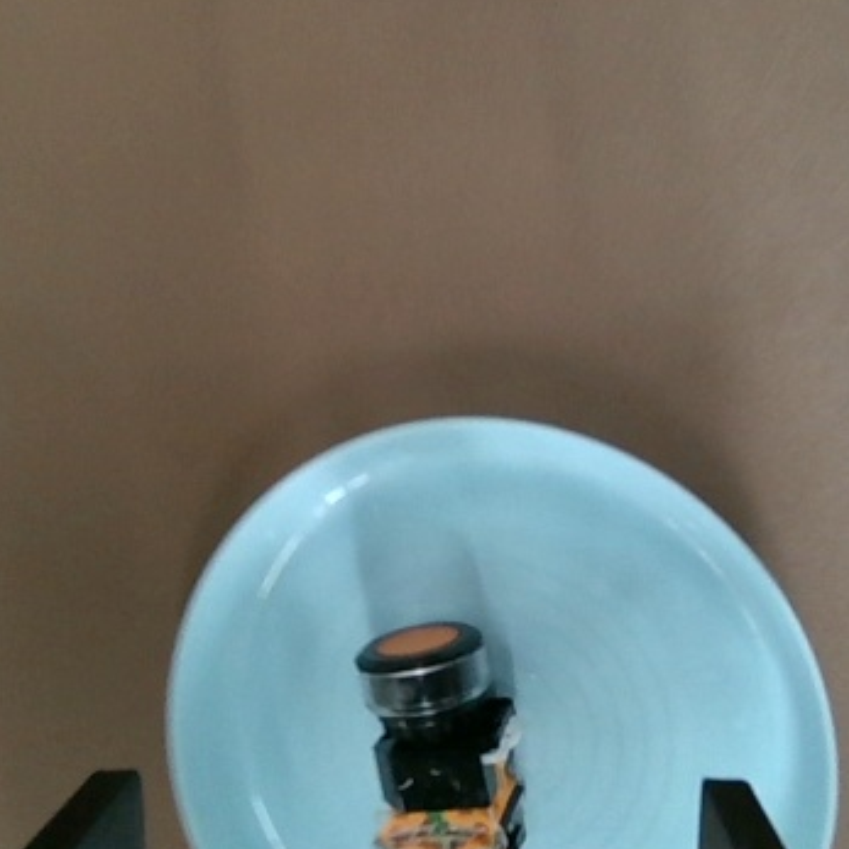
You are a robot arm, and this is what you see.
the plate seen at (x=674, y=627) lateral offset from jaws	2.3 inches right
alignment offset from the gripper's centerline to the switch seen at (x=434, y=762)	0.1 inches left / 1.0 inches down
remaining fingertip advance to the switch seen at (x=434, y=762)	2.7 inches
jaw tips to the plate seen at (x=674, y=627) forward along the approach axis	3.5 inches
